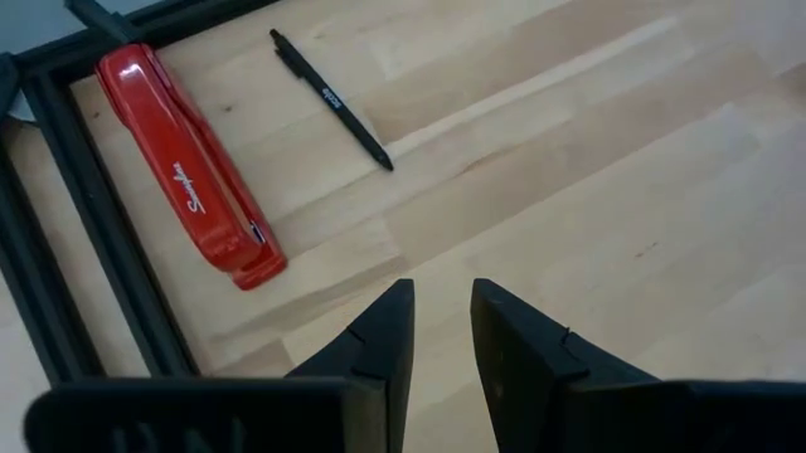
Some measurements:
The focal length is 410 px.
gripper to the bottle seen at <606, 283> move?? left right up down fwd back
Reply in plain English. I don't see a bottle.
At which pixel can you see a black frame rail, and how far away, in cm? <87, 227>, 27.7 cm
